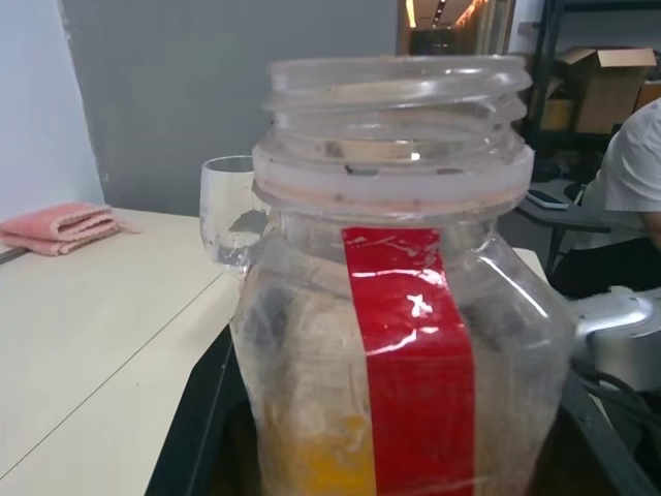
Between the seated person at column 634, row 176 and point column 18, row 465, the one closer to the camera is point column 18, row 465.
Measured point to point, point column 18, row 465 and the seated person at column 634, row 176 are 1.147 m apart.
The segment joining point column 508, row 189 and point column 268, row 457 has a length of 0.055 m.
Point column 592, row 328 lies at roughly 0.282 m from the camera.
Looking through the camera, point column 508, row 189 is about 0.062 m away.
